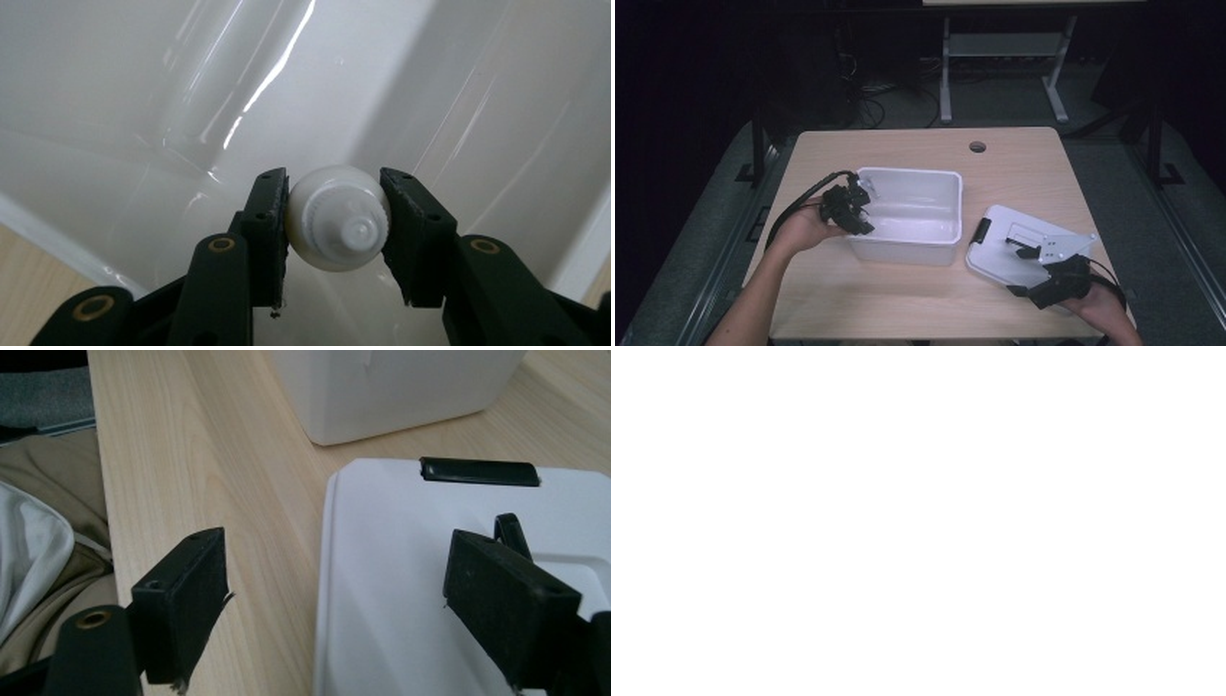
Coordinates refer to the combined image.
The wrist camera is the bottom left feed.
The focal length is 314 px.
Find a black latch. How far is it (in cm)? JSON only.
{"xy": [479, 471], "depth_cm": 18.4}
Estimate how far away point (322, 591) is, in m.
0.160
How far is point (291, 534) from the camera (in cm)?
19.7
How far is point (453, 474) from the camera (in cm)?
18.3
